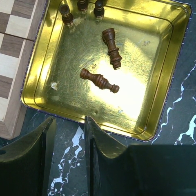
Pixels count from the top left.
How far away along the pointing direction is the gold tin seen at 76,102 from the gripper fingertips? about 3.2 inches
